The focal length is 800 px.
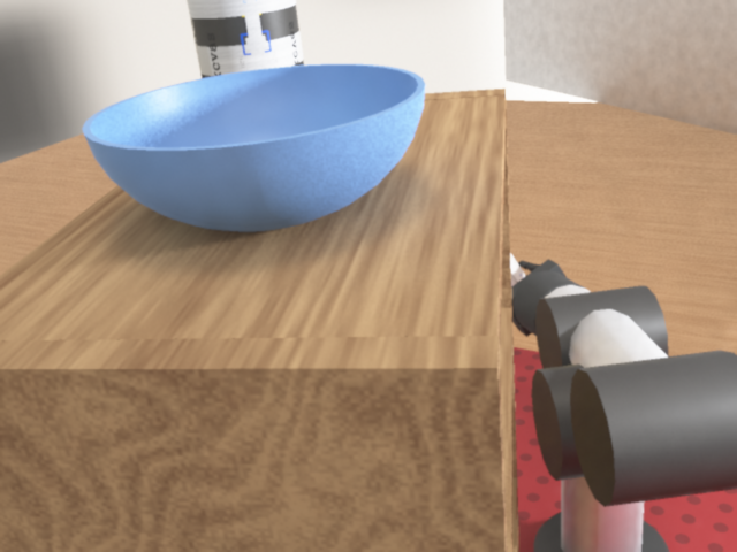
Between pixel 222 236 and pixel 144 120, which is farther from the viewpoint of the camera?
pixel 144 120

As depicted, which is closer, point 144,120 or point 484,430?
point 484,430

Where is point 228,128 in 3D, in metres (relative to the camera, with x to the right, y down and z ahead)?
(-0.070, -0.074, 0.401)

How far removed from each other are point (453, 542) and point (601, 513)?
47.3 cm

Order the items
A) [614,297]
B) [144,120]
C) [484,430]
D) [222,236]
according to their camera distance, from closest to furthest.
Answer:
[484,430]
[222,236]
[144,120]
[614,297]

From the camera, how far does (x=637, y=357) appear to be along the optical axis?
590mm

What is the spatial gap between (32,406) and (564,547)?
0.591 meters

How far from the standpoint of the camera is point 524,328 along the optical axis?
2.997 feet

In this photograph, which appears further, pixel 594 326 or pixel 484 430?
pixel 594 326

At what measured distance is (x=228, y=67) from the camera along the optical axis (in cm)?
43.9

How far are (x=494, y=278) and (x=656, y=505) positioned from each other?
0.655m

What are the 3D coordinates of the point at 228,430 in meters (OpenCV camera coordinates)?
(-0.043, 0.047, 0.244)

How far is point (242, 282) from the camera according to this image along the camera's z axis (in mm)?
289

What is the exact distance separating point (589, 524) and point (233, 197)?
1.712ft

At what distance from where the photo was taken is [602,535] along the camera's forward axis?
685mm

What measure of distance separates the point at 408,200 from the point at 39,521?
19.0cm

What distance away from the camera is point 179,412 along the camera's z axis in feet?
0.799

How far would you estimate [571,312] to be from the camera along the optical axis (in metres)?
0.749

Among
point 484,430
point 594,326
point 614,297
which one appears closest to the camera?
point 484,430

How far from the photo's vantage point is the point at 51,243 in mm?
346

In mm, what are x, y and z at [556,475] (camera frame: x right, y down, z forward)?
(155, 164, 656)

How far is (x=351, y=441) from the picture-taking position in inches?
9.37

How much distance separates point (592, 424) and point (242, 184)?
1.125 ft
